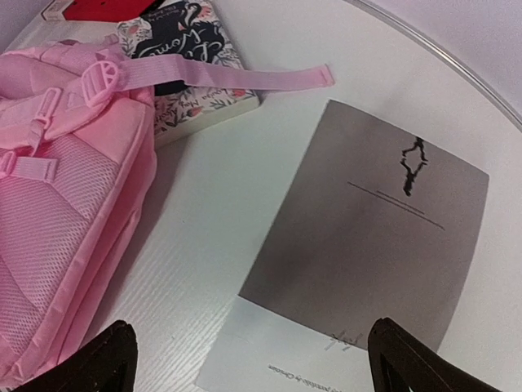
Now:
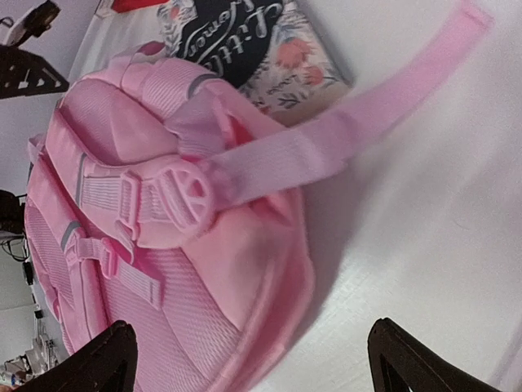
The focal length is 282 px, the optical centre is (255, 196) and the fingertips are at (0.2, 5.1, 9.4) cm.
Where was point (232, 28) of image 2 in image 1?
[181, 51]
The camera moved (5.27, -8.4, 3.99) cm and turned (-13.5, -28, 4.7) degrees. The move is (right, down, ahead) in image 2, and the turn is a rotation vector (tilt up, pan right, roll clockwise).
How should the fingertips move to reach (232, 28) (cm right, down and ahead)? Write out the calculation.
In image 1: (181, 51)
Lens distortion: too large to triangulate
Estimated depth ≈ 20.9 cm
Right of the camera ≈ -1.9 cm
Down from the camera ≈ -14.3 cm
From the fingertips = (right, down, depth) − fingertips = (-1.9, -14.3, 20.9) − (0.2, 5.1, 9.4) = (-2.1, -19.4, 11.5) cm
Between the fingers? no
